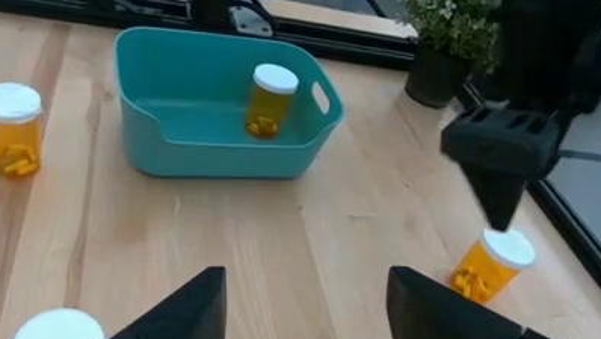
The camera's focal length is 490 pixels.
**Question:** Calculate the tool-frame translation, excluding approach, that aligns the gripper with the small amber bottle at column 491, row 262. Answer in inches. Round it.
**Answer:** 7 in to the right / 5 in down.

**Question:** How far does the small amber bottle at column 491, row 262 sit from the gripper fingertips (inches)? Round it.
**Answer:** 13 in.

